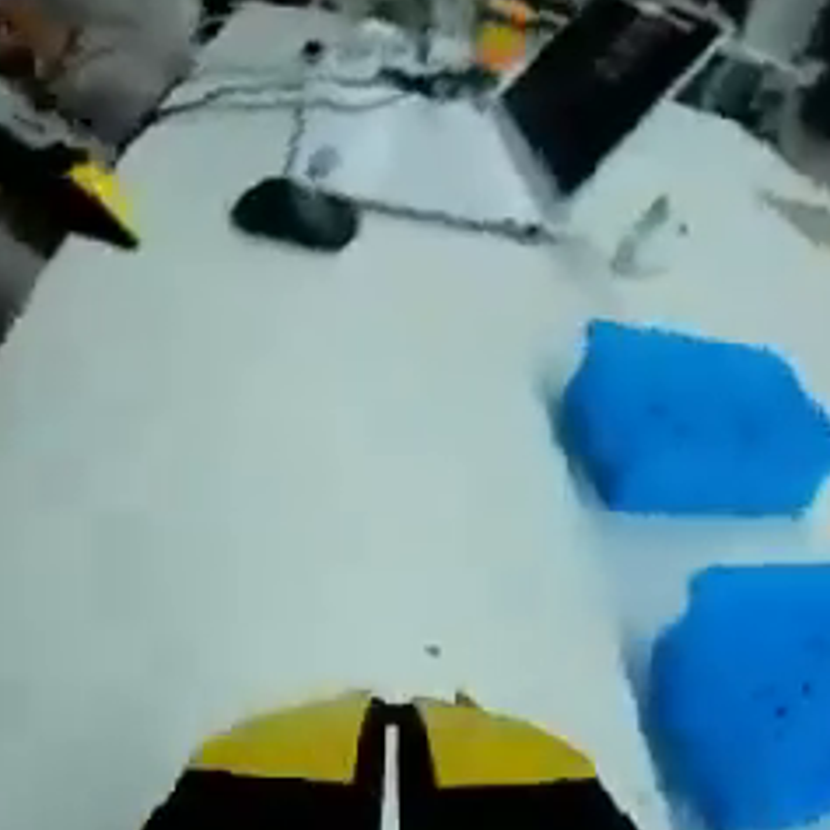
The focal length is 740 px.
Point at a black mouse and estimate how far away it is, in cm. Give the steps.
Pixel: (281, 211)
Edge pixels: (241, 197), (354, 235)
Apparent span = √((354 - 241)² + (235 - 197)²) = 119 px
True span ≈ 9.3 cm
Depth = focal length × true span / apparent span = 740 × 9.3 / 119 = 57.8 cm
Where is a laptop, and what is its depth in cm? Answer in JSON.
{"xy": [485, 166], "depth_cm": 78.1}
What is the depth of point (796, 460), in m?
0.391
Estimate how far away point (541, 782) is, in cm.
8.2
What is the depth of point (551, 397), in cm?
47.1
